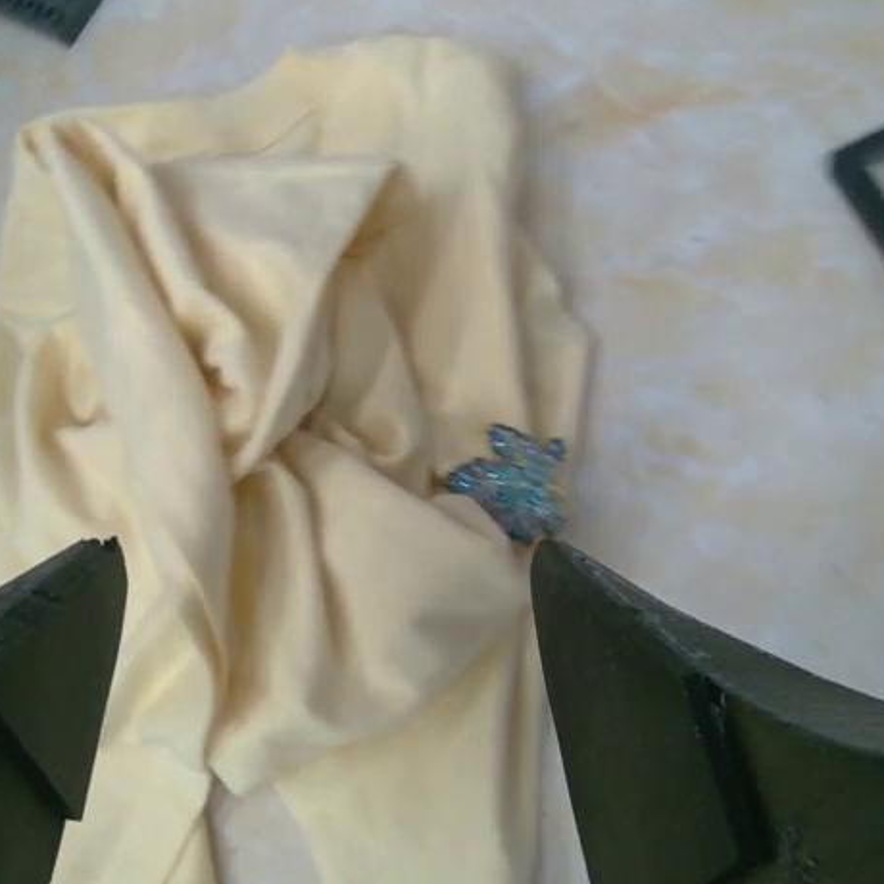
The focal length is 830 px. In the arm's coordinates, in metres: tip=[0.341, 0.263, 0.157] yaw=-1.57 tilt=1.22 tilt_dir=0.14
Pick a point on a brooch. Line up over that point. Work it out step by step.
Brooch: pixel (508, 483)
Going straight down, the gripper lands at: (439, 621)
Gap right in the picture ≈ 0.019 m
Gap up in the picture ≈ 0.045 m
Picture right, in the arm's axes = (cos(yaw), sin(yaw)) = (cos(-1.57), sin(-1.57)) = (0.001, -1.000)
Picture up, in the arm's axes = (-sin(yaw), cos(yaw)) = (1.000, 0.001)
Move = gap right × picture right + gap up × picture up = 0.019 × (0.001, -1.000) + 0.045 × (1.000, 0.001) = (0.045, -0.019) m
Target = tip + move = (0.341, 0.263) + (0.045, -0.019) = (0.386, 0.244) m
Length of the move = √(0.045² + (-0.019)²) = 0.049 m
Lined up before the move (within 0.02 m)? 0.049 ≥ 0.02, so no
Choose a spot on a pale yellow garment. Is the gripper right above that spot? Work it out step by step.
Pale yellow garment: pixel (277, 323)
Going straight down, the gripper lands at: (439, 621)
Gap right in the picture ≈ -0.041 m
Gap up in the picture ≈ 0.087 m
Picture right, in the arm's axes = (cos(yaw), sin(yaw)) = (cos(-1.57), sin(-1.57)) = (0.001, -1.000)
Picture up, in the arm's axes = (-sin(yaw), cos(yaw)) = (1.000, 0.001)
Move = gap right × picture right + gap up × picture up = -0.041 × (0.001, -1.000) + 0.087 × (1.000, 0.001) = (0.087, 0.041) m
Target = tip + move = (0.341, 0.263) + (0.087, 0.041) = (0.428, 0.304) m
Length of the move = √(0.087² + 0.041²) = 0.096 m
Lined up (within 0.02 m)? 0.096 ≥ 0.02, so no
